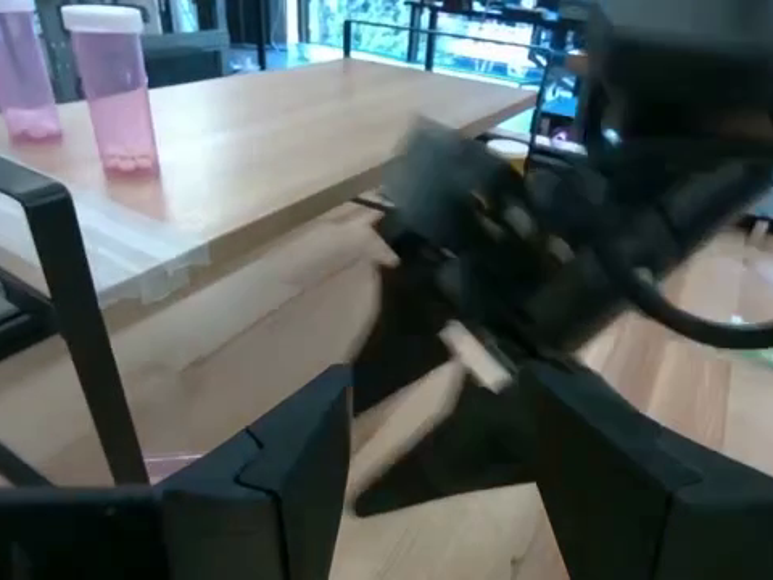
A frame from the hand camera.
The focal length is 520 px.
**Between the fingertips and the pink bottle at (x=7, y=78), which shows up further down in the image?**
the fingertips

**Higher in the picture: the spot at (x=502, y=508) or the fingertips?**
the fingertips

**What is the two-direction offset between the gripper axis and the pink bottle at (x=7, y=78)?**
left: 17.7 centimeters, then up: 6.7 centimeters

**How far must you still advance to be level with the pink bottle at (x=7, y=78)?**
14.8 centimeters

